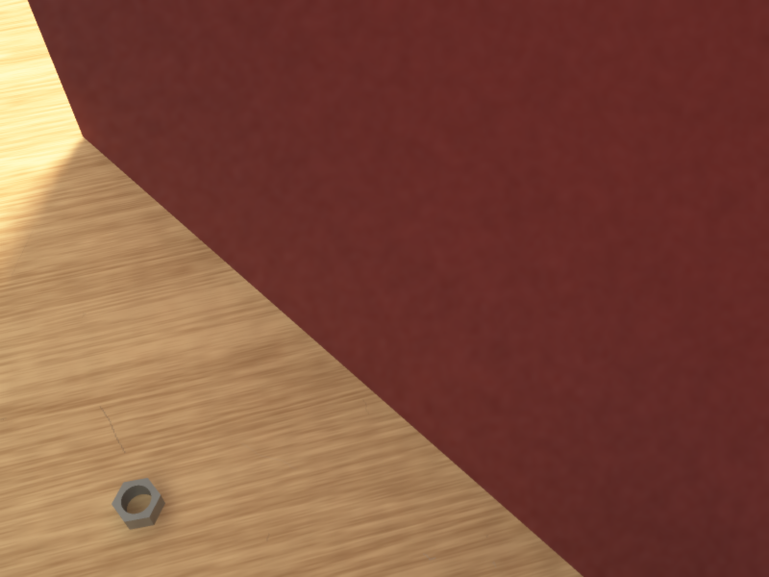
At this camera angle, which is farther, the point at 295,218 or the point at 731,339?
the point at 295,218

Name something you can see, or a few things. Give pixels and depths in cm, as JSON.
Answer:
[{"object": "nut", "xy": [133, 491], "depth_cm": 20.4}]

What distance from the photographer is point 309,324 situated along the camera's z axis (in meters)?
0.226

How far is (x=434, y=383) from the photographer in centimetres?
19.0

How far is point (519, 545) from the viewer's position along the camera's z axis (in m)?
0.198

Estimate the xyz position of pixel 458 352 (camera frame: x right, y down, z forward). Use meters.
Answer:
(0.014, 0.012, 0.172)

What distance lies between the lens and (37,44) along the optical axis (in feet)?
0.995

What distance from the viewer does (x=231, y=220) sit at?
0.222 m

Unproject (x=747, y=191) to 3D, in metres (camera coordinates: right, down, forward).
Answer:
(0.039, -0.010, 0.095)

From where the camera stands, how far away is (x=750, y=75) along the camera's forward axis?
8.6 cm

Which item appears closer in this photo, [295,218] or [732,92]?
[732,92]

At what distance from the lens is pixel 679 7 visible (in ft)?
0.288

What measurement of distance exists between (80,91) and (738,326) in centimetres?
20.1

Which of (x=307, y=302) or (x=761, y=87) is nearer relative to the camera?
(x=761, y=87)

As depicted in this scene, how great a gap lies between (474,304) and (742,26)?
0.079m

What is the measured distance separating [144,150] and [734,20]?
0.184 meters

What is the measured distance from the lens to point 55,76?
29.4 cm
